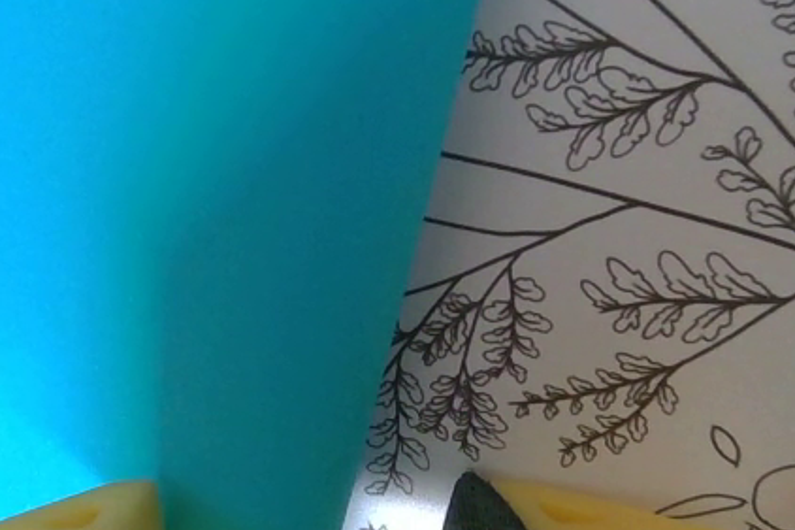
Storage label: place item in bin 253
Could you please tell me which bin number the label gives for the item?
Bin 253
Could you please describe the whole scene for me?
A smooth blue-teal object fills the left side of the view, very close to the camera. To its right is a pale surface printed with dark line drawings of branches and leaves. Yellow gripper fingers, one with a dark tip, show along the bottom edge.
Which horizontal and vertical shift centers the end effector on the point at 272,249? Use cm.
left by 0.6 cm, then up by 3.2 cm
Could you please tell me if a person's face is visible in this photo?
No, there isn't one.
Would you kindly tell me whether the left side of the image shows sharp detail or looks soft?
It looks soft and blurry.
